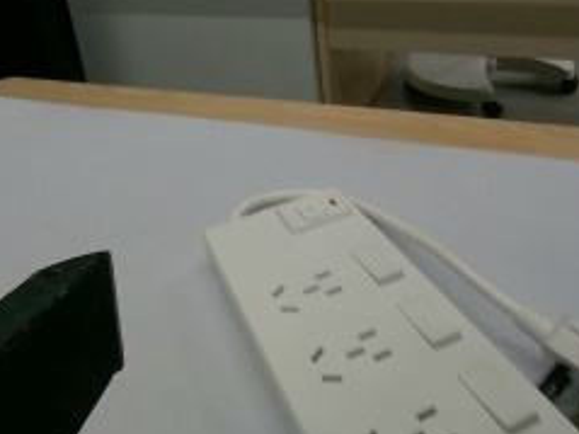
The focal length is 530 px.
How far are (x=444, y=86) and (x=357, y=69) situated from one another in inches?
11.73

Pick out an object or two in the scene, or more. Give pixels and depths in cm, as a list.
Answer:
- plug (575,374): 19.4 cm

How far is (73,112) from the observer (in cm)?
53.5

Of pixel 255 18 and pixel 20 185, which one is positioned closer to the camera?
pixel 20 185

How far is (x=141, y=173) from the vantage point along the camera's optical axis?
415 millimetres

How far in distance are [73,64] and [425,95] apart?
116.0 cm

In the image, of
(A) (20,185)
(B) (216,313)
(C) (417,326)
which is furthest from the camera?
(A) (20,185)

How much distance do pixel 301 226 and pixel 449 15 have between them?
1.245m

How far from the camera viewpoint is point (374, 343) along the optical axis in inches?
8.51

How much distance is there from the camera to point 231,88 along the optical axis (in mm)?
1668

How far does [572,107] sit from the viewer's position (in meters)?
1.739

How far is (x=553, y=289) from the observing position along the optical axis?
0.858ft

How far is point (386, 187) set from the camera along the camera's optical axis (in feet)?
1.171

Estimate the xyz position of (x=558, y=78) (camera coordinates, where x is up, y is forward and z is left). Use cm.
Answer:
(48.8, 183.3, -95.2)

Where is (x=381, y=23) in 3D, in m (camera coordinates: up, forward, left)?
(0.521, 1.424, -0.249)

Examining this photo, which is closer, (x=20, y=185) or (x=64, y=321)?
(x=64, y=321)

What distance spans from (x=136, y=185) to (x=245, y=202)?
0.098 metres

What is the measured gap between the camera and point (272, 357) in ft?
0.715
